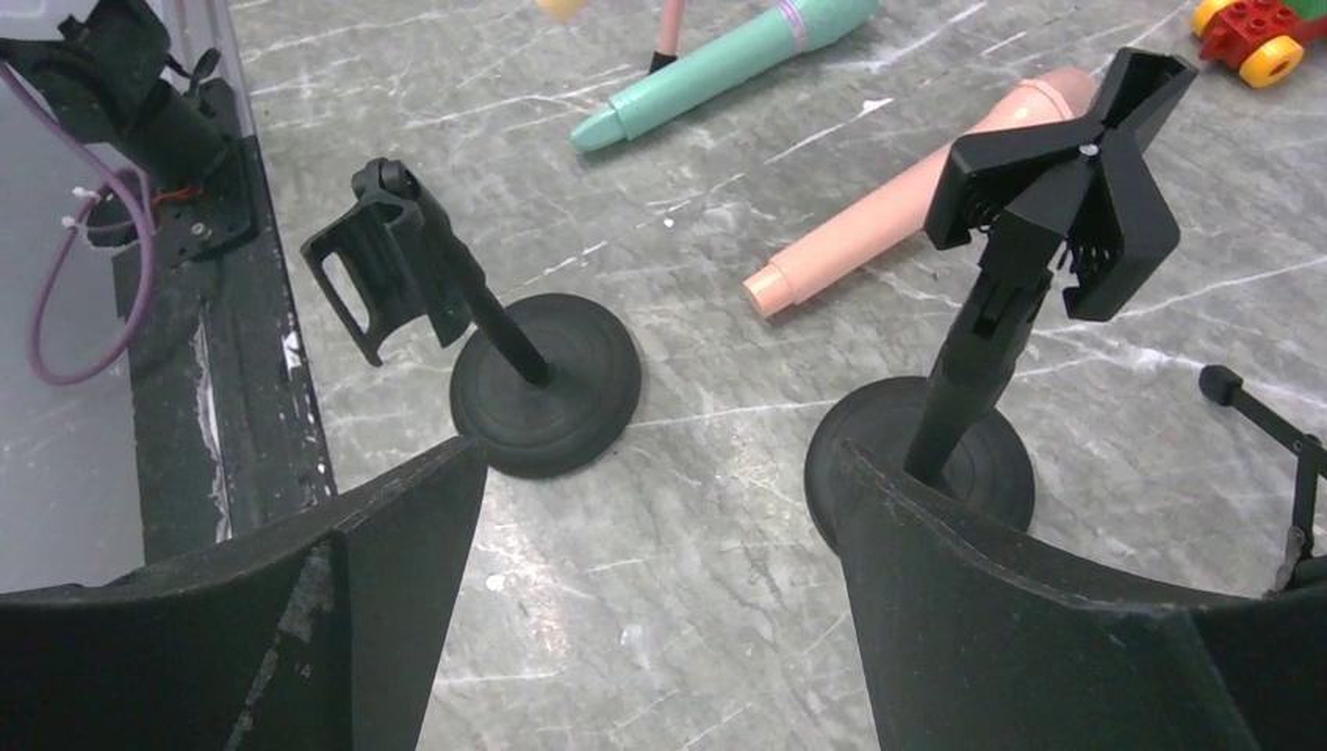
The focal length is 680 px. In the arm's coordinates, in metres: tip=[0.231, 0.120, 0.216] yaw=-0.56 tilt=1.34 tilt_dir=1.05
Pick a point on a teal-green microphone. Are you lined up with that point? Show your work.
Teal-green microphone: pixel (803, 32)
Where the gripper would land if lowered vertically: (738, 601)
Offset right in the picture ≈ 0.061 m
Offset up in the picture ≈ 0.368 m
Picture right, in the arm's axes = (cos(yaw), sin(yaw)) = (cos(-0.56), sin(-0.56)) = (0.847, -0.531)
Picture up, in the arm's axes = (-sin(yaw), cos(yaw)) = (0.531, 0.847)
Move = offset right · picture right + offset up · picture up = 0.061 · (0.847, -0.531) + 0.368 · (0.531, 0.847) = (0.247, 0.279) m
Target = tip + move = (0.231, 0.120) + (0.247, 0.279) = (0.478, 0.399) m
Length of the move = √(0.247² + 0.279²) = 0.373 m
Lined up (within 0.02 m)? 0.373 ≥ 0.02, so no
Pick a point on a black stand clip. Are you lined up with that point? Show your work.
Black stand clip: pixel (545, 376)
Where the gripper would land if lowered vertically: (738, 601)
Offset right in the picture ≈ -0.104 m
Offset up in the picture ≈ 0.122 m
Picture right, in the arm's axes = (cos(yaw), sin(yaw)) = (cos(-0.56), sin(-0.56)) = (0.847, -0.531)
Picture up, in the arm's axes = (-sin(yaw), cos(yaw)) = (0.531, 0.847)
Move = offset right · picture right + offset up · picture up = -0.104 · (0.847, -0.531) + 0.122 · (0.531, 0.847) = (-0.023, 0.159) m
Target = tip + move = (0.231, 0.120) + (-0.023, 0.159) = (0.208, 0.279) m
Length of the move = √((-0.023)² + 0.159²) = 0.161 m
Lined up (within 0.02 m)? 0.161 ≥ 0.02, so no
